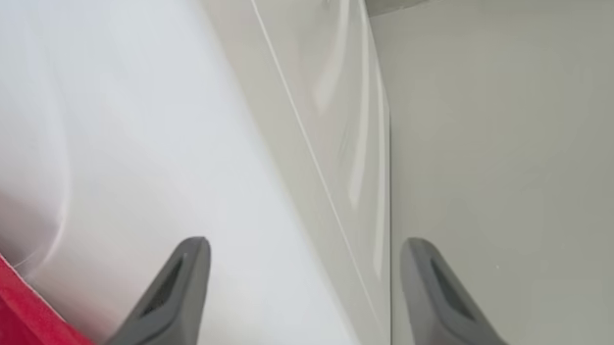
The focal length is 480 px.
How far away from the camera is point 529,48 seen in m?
0.774

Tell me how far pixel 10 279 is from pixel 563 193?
1.790 feet

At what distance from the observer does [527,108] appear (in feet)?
2.218

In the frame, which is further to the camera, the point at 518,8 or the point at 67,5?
the point at 518,8

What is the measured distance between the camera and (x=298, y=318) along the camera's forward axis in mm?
326

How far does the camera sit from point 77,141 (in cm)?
23.4

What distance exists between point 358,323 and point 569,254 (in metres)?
0.274

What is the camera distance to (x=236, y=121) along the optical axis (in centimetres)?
21.5

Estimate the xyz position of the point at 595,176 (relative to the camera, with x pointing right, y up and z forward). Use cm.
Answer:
(32.5, -0.6, 55.6)

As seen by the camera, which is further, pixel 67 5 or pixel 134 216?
pixel 134 216

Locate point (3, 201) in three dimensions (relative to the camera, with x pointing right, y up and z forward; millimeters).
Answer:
(-194, -18, 298)

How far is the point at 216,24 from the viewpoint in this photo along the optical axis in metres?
0.194

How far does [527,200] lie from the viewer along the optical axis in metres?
0.561

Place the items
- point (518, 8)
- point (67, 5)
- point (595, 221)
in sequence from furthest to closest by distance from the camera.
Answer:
1. point (518, 8)
2. point (595, 221)
3. point (67, 5)

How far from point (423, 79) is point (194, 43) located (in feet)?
2.146

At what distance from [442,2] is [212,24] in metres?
0.872

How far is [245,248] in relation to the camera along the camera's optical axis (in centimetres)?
27.8

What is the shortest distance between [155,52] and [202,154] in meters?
0.054

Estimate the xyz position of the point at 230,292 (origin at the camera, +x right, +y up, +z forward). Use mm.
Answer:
(-51, -79, 311)

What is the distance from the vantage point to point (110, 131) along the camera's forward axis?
0.745ft

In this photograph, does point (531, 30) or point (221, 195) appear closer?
point (221, 195)

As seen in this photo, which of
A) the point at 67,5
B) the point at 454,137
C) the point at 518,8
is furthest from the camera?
the point at 518,8

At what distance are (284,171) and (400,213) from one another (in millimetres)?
382
